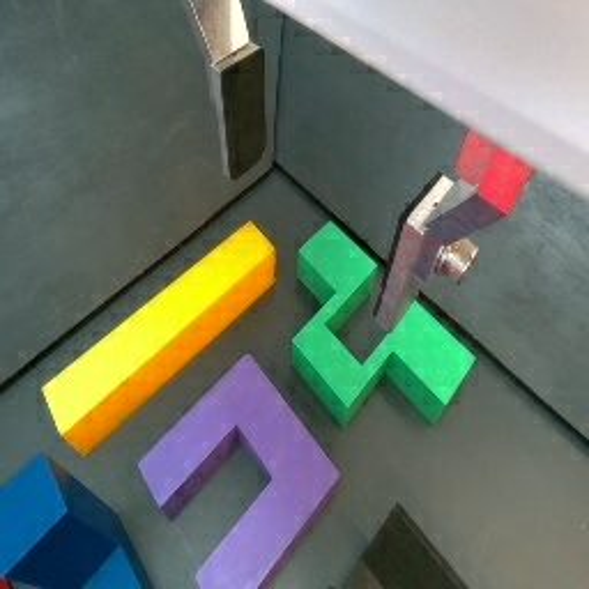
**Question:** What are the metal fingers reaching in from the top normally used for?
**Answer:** Gripping and picking up objects

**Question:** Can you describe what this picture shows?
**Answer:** Colorful geometric blocks, including yellow, purple, green and blue ones, lie in the corner of a dark gray bin beneath gripper fingers.

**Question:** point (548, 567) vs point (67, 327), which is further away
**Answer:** point (67, 327)

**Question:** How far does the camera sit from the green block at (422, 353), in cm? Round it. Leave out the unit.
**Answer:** 29

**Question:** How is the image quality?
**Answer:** Slightly soft and grainy, but clear enough

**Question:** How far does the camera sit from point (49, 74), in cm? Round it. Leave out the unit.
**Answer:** 31

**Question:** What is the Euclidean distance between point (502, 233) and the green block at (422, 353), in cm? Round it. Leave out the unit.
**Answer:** 11

